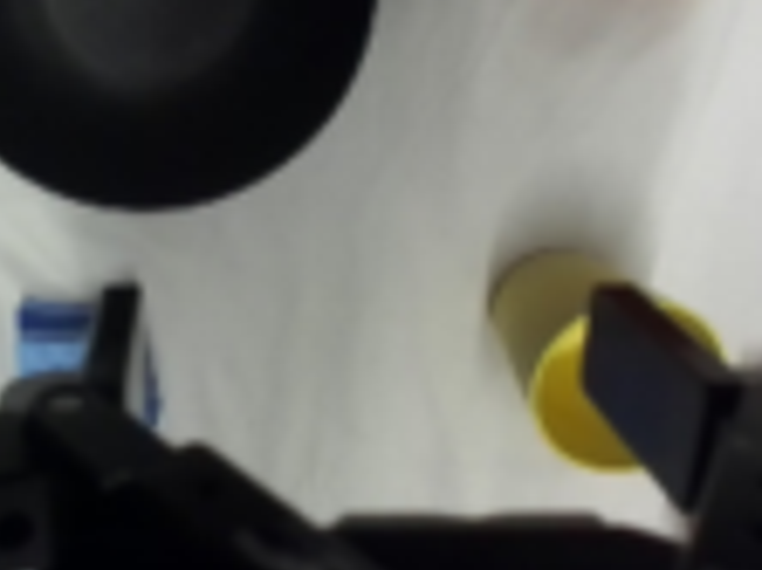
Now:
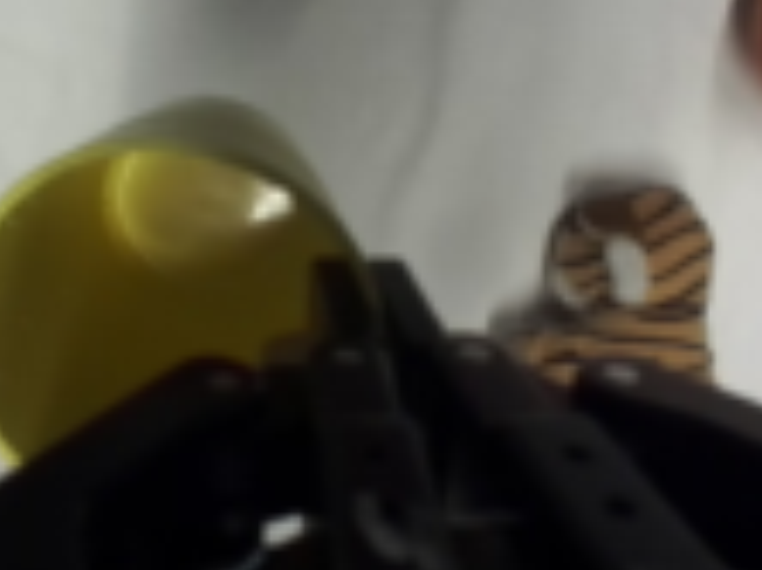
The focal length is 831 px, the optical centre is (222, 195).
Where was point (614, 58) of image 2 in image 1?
out of view
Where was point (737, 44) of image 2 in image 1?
out of view
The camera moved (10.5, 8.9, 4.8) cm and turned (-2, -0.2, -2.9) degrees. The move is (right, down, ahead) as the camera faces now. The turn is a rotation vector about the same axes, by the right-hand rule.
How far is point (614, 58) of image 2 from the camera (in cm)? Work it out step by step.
In image 1: out of view, so can't triangulate
Depth ~ 36.0 cm
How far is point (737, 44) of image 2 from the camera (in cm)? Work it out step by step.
In image 1: out of view, so can't triangulate
Depth ~ 35.8 cm
